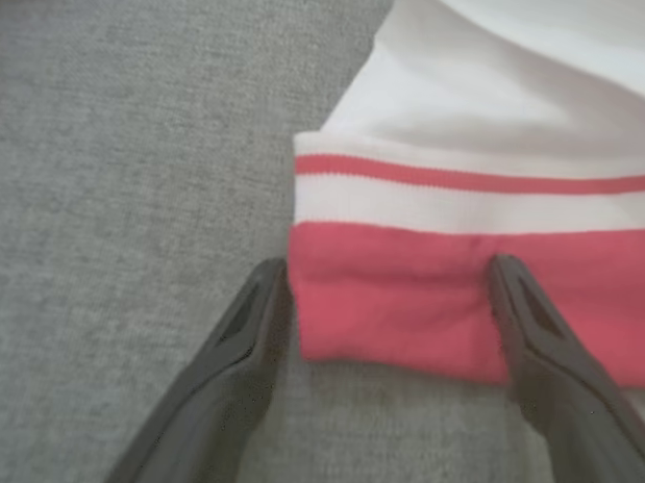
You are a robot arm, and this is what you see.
[request] Relative to the camera, is point (259, 361) farther off than point (122, 156)? Write 1 for yes and 0 for no.
[reply] 0
[request] Relative to the camera, is point (173, 77) farther off than point (529, 47)? Write 1 for yes and 0 for no.
[reply] 1
[request] Any idea how far point (60, 401) is from point (173, 77)? No need to be exact.
[reply] 3 inches
[request] What's the range from the camera to point (60, 401)? No need to be exact.
[reply] 4 inches
